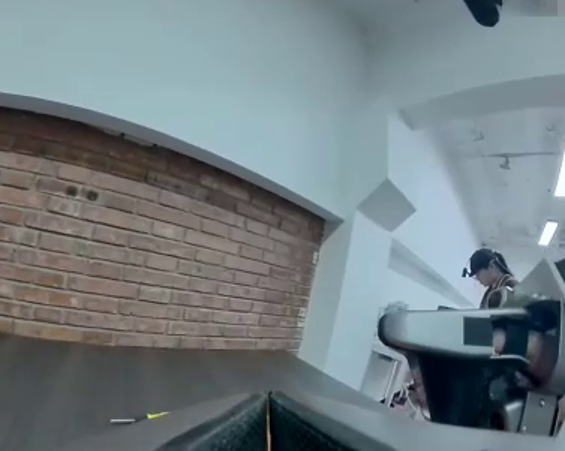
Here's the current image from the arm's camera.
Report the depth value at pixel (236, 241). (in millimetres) 925 mm
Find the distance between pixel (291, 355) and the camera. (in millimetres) 780 mm
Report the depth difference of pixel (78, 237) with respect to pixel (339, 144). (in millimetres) -642 mm
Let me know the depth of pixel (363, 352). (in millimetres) 1129 mm
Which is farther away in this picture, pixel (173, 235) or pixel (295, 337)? Pixel (295, 337)
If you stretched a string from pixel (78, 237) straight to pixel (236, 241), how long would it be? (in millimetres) 578 mm
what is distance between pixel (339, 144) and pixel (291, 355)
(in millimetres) 1062 mm
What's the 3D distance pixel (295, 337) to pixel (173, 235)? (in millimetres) 795 mm
